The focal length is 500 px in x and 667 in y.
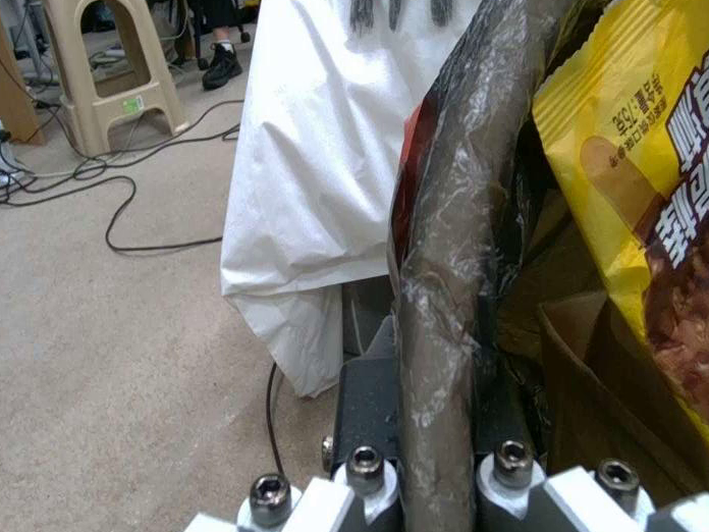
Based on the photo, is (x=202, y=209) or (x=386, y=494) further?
(x=202, y=209)

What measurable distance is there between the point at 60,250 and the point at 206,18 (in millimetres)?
1222

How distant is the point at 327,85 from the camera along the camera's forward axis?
41.3 cm

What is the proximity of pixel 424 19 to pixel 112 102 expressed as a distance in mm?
1353

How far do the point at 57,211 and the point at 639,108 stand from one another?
1.358 metres

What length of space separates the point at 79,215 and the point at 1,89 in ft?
2.359

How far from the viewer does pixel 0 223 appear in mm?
1226

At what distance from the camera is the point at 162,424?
652 mm

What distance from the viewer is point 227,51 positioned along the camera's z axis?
197.7cm

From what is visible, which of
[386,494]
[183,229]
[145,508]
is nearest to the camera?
[386,494]

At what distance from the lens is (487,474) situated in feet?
0.310

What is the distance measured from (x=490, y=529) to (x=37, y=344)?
928mm

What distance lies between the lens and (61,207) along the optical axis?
125.0 centimetres

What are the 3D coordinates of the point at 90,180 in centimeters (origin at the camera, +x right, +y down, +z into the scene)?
(-69.8, -16.8, 135.4)

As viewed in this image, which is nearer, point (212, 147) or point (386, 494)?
point (386, 494)

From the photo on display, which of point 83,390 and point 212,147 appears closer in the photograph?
point 83,390

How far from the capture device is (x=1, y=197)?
1356mm

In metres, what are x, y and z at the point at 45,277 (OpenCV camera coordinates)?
(-0.608, 0.018, 1.001)

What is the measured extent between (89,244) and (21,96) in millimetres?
826

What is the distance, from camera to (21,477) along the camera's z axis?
2.067 ft

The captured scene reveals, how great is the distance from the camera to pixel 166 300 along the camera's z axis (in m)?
0.873

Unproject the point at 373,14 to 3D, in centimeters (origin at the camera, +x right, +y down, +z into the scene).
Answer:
(1.7, -15.4, 41.8)

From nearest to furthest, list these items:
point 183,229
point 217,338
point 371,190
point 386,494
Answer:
point 386,494 → point 371,190 → point 217,338 → point 183,229
